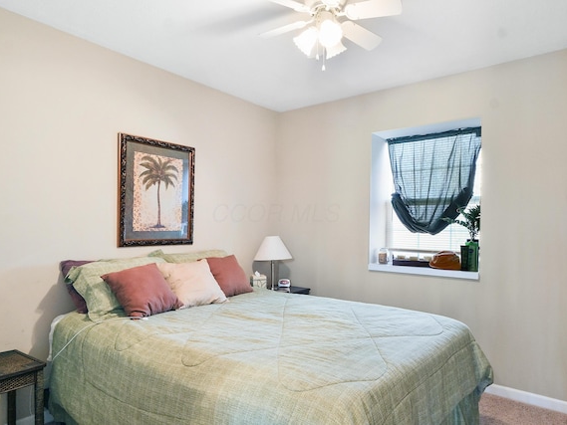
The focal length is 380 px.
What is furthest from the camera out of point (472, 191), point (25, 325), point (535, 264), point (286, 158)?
point (286, 158)

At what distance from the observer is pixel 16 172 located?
2356 millimetres

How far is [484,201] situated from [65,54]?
131 inches

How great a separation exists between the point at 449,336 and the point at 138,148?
2.55 meters

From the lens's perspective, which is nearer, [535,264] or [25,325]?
[25,325]

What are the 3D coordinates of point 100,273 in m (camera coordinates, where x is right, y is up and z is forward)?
(-1.19, -0.40, 2.46)

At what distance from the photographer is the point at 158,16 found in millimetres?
2391

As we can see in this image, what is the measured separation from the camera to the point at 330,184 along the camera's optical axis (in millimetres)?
4018

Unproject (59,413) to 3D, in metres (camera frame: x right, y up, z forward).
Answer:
(-1.36, -1.22, 2.29)

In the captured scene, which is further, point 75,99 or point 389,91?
point 389,91

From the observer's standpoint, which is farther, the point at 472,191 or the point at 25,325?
the point at 472,191

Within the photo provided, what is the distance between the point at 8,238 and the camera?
2316 millimetres

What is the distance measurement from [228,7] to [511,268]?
9.02 ft

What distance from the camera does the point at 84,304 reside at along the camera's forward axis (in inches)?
95.6

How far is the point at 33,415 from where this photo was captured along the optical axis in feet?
7.88

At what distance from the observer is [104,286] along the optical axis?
2405 mm

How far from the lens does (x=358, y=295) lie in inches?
149

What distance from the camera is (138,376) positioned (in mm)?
1792

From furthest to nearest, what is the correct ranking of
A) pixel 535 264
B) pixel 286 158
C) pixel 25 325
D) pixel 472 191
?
pixel 286 158 > pixel 472 191 > pixel 535 264 > pixel 25 325

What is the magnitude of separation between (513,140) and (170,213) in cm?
282

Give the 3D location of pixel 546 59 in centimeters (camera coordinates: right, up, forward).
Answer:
(195, 114, 287)

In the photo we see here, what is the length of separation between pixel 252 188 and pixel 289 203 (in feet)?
1.55

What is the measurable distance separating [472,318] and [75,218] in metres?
3.14
